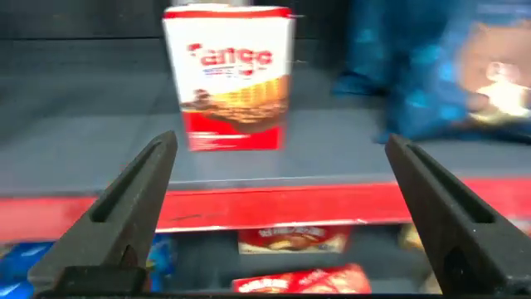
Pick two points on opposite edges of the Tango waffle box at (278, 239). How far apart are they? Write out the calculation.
Physical size ~ 26.5 cm
Endpoints: (238, 240), (347, 238)
Size in the image = sqrt((347 - 238)**2 + (240 - 238)**2) = 109 px
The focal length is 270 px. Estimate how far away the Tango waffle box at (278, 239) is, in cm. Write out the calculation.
Distance = focal length * physical size / size in the image = 270 * 26.5 / 109 = 65.6 cm
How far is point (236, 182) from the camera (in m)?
0.274
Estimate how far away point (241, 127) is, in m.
0.311
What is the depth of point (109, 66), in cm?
49.0
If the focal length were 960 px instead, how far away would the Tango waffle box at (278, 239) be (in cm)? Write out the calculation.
Distance = focal length * physical size / size in the image = 960 * 26.5 / 109 = 233.4 cm
